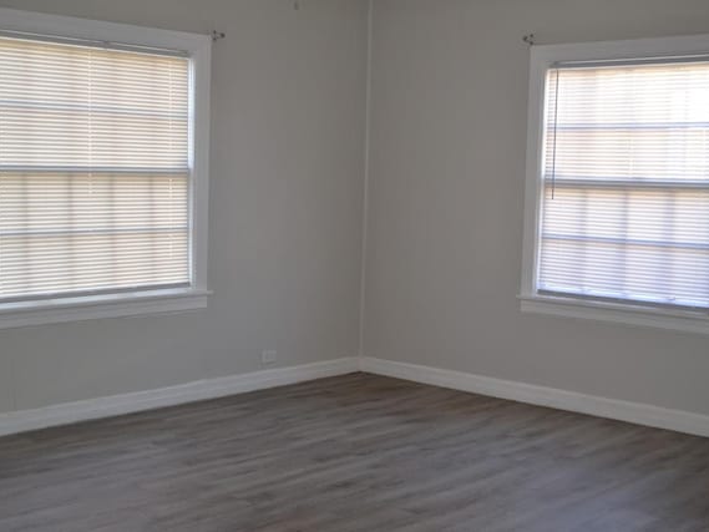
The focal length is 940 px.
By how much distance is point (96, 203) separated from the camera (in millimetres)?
5289

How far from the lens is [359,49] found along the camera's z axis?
6.57 meters

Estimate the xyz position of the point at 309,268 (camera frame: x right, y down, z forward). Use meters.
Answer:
(-0.31, 0.02, 6.45)

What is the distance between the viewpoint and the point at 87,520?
387cm

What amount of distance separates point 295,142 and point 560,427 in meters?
2.50

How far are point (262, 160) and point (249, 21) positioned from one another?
2.86 feet

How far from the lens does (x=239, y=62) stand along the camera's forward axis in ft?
19.2

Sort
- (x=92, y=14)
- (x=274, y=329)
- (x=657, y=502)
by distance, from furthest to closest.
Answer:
1. (x=274, y=329)
2. (x=92, y=14)
3. (x=657, y=502)

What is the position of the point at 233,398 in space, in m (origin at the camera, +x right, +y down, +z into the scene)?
(-0.77, 0.84, 5.94)

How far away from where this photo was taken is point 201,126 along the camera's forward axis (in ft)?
18.7

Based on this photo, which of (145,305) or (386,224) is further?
(386,224)

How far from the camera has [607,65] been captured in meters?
5.56

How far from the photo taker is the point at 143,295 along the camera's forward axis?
18.1 ft

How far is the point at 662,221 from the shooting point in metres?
5.45

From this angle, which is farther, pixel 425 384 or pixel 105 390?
pixel 425 384

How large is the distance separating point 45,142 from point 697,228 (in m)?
3.65

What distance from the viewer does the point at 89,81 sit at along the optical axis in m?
5.19

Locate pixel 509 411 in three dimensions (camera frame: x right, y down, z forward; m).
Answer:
(0.95, 0.90, 5.79)

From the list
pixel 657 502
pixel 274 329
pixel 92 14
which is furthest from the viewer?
pixel 274 329

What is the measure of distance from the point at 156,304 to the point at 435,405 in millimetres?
1836

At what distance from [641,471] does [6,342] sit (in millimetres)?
3356

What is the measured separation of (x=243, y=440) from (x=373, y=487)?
97cm

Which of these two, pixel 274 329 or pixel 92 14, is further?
pixel 274 329
